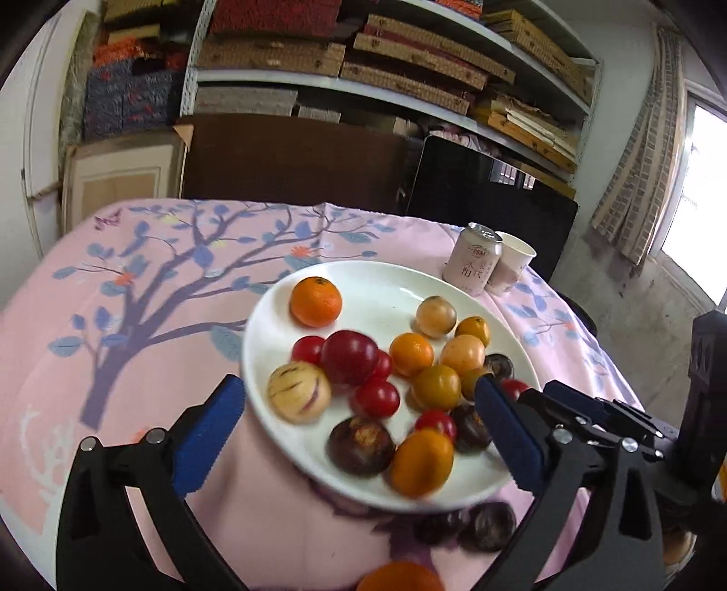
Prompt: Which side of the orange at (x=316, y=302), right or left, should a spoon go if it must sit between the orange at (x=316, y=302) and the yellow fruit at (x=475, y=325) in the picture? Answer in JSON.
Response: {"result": "right"}

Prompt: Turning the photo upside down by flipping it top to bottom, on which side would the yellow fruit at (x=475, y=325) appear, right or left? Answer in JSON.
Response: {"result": "right"}

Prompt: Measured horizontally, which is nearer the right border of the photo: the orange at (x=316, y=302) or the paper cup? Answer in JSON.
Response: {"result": "the paper cup"}

